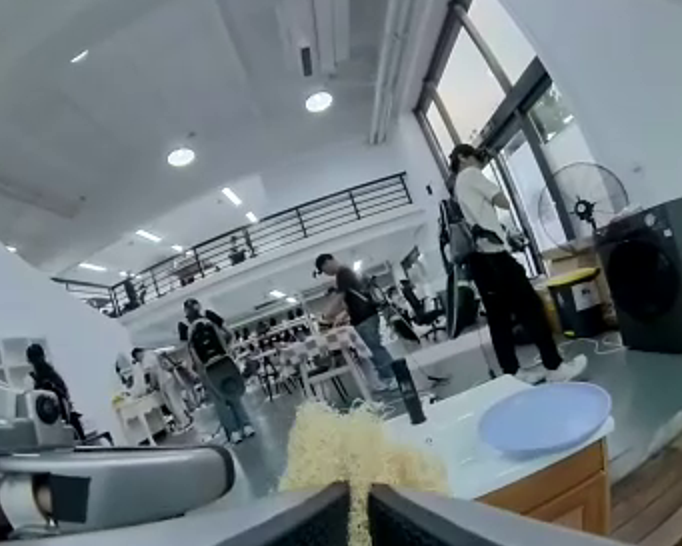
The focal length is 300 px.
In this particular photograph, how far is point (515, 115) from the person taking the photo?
3.154 metres

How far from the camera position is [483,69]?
341.5cm

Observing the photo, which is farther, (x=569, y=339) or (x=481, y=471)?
(x=569, y=339)

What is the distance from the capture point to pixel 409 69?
4448 mm

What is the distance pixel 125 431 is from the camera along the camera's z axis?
331.7cm

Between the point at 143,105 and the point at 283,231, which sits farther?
the point at 283,231

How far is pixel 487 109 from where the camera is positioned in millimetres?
3644

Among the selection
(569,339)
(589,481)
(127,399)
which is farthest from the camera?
(127,399)

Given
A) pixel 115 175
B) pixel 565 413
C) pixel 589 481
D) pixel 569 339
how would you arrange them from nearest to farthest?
pixel 589 481, pixel 565 413, pixel 569 339, pixel 115 175

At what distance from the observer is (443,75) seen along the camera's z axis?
14.173ft

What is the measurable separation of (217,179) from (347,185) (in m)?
2.486

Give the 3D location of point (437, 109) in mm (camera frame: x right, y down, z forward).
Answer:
(1535, -2781, 4794)

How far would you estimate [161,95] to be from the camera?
397.8cm

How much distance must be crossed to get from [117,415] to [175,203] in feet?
12.813

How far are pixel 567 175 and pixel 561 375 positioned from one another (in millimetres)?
2074

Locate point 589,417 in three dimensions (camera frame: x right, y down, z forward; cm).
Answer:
(43.3, 23.0, 38.7)

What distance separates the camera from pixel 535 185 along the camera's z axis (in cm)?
323.0

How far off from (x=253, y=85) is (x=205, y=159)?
5.298 feet

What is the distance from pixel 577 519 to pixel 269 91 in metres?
5.727

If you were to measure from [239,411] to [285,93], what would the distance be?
4.790 metres

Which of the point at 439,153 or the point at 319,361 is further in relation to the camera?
the point at 439,153

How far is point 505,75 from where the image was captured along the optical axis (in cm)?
309.3

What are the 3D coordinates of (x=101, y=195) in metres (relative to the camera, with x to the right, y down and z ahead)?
(-4.315, -1.588, 4.831)
